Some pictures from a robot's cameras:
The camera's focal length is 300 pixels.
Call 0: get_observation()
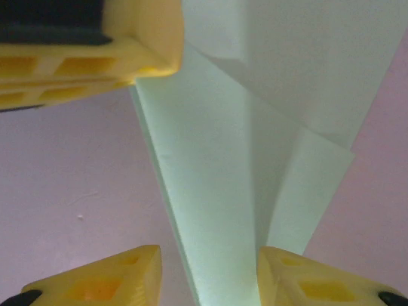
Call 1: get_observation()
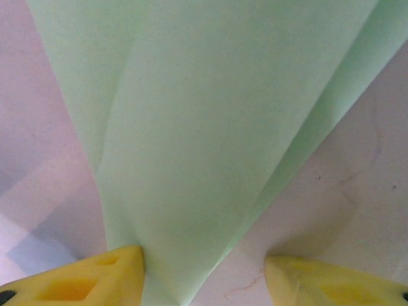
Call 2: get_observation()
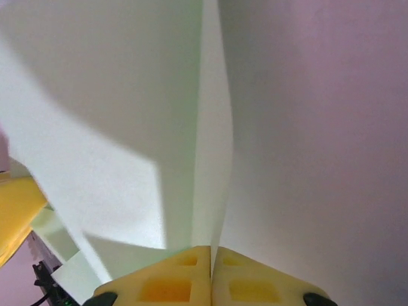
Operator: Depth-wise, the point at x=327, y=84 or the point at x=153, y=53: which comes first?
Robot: point at x=327, y=84
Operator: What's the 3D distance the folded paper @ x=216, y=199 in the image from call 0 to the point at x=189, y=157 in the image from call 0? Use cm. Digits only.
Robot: 1.9
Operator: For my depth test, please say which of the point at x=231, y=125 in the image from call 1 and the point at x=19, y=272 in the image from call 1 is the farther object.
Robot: point at x=19, y=272 in the image from call 1
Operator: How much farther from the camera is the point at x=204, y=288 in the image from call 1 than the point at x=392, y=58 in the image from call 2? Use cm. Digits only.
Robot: 6.2
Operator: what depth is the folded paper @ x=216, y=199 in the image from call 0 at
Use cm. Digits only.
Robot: 11.3
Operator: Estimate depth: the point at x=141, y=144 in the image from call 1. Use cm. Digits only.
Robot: 7.5
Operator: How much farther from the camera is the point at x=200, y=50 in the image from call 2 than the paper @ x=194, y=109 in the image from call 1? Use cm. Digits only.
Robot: 2.6
